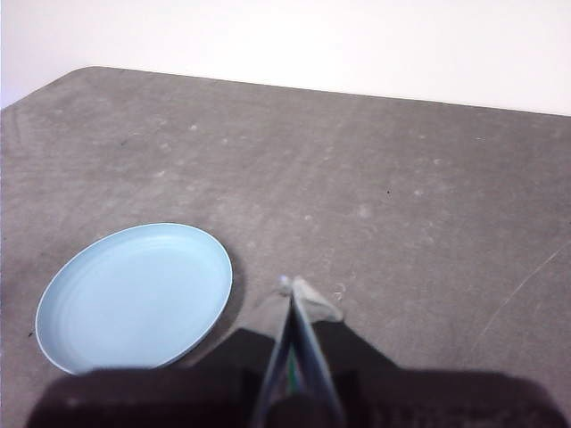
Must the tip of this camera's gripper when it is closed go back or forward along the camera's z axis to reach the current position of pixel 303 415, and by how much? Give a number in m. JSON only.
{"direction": "back", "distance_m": 0.037}

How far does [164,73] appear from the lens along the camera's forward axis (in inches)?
36.39

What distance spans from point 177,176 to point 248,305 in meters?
0.275

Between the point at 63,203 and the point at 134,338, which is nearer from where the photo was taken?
the point at 134,338

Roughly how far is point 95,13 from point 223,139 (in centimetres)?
47.3

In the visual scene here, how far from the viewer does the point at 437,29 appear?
0.672m

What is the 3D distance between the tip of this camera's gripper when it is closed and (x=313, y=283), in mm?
323

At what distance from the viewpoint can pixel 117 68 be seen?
958mm

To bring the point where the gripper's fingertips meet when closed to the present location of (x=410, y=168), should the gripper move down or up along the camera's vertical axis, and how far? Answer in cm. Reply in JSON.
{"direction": "up", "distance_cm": 9.3}

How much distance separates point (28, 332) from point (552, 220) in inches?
24.23

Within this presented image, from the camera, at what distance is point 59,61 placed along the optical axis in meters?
0.997

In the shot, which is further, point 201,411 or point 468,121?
point 468,121

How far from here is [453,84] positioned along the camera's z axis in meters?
0.721

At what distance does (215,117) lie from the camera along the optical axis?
75.3cm

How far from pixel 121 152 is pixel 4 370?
1.257 ft

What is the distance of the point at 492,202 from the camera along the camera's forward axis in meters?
0.533

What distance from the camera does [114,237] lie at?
1.591 ft

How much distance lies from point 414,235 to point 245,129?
14.39 inches

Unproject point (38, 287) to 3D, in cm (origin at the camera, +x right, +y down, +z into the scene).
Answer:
(-29.4, 8.7, 46.8)

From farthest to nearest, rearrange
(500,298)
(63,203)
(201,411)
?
(63,203) > (500,298) > (201,411)

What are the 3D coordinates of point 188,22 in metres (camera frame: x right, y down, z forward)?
(-0.210, -0.385, 0.818)

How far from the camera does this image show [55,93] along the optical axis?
872mm

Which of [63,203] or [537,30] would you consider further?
[537,30]

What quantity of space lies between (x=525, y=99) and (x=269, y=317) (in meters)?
0.753

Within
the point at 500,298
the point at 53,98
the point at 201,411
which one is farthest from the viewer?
the point at 53,98

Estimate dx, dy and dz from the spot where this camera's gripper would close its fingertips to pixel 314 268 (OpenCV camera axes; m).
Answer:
(0.026, 0.039, 0.333)

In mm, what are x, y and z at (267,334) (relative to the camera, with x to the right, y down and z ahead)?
(-6, 28, 92)
